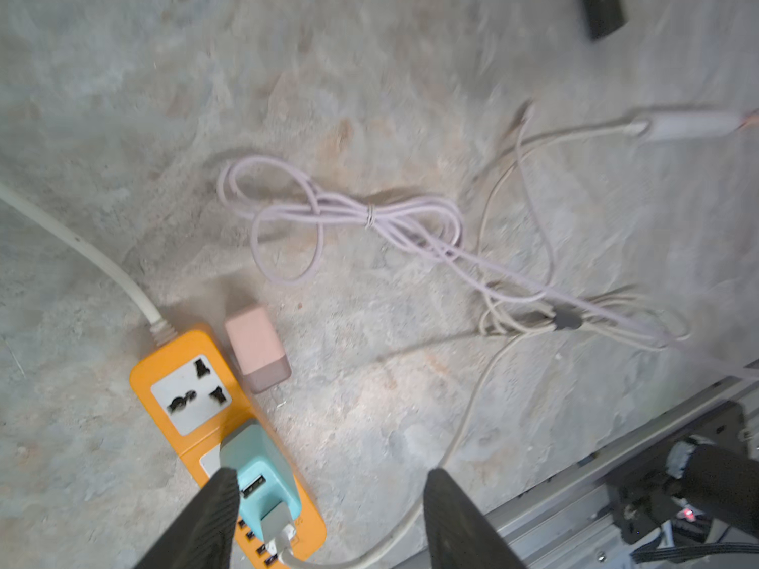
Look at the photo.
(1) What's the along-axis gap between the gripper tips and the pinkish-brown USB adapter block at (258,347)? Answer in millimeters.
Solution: 96
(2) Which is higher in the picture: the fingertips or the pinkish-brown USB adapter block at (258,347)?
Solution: the pinkish-brown USB adapter block at (258,347)
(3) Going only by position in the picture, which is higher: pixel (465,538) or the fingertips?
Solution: the fingertips
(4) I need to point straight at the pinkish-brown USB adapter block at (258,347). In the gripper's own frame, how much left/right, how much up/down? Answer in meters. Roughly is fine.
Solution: 0.04 to the left and 0.03 down
